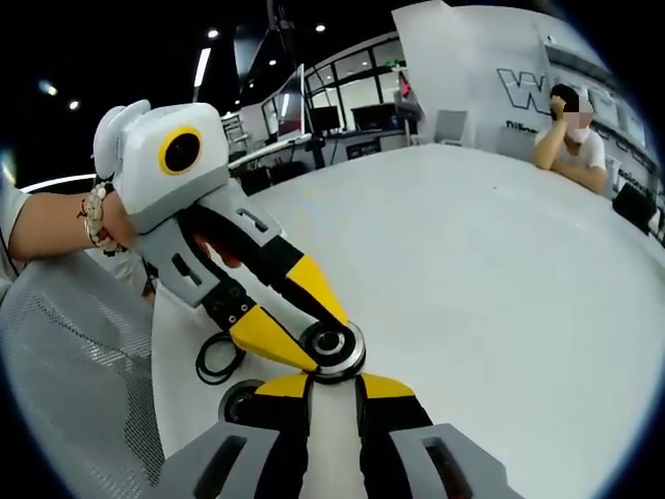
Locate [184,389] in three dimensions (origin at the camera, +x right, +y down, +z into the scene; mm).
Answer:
(-119, 98, 122)

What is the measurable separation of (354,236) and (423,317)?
0.133 metres

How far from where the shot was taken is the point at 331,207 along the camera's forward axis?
0.337 m

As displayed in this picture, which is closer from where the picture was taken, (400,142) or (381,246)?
(381,246)

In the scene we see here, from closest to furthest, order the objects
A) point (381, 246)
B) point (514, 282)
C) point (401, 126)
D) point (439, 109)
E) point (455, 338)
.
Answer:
point (455, 338) < point (514, 282) < point (381, 246) < point (439, 109) < point (401, 126)

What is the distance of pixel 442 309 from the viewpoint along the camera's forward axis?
0.149 meters

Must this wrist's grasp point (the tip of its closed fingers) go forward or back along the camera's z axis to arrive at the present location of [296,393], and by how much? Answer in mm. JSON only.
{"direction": "back", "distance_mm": 46}

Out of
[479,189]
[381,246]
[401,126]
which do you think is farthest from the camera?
[401,126]

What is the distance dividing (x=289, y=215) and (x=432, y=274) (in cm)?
24.7

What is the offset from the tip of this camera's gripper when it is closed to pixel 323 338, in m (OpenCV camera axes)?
(-0.011, -0.017, 0.003)

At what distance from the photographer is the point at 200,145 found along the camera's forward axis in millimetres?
91

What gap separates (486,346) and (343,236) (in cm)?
19.1

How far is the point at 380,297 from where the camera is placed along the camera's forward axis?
0.171 metres

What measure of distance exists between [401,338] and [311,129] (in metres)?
0.655

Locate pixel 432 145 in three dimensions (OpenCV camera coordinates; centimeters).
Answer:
(42.7, -52.1, 79.2)

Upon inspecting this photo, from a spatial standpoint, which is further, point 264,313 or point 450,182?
point 450,182

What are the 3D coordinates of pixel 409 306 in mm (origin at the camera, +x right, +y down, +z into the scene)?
(57, 32, 158)

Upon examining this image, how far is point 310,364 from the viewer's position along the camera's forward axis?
0.356ft

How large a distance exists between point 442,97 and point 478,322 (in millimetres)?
2413

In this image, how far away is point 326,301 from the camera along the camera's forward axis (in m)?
0.126

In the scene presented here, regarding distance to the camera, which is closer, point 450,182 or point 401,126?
point 450,182

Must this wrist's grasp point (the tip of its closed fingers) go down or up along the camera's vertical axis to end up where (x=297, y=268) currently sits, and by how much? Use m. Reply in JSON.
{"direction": "up", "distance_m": 0.059}

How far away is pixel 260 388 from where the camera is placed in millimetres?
81

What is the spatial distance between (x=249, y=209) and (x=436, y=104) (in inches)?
95.69

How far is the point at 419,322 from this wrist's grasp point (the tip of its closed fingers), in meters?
0.062

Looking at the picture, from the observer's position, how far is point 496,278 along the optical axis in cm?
15.8

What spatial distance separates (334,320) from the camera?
0.128 meters
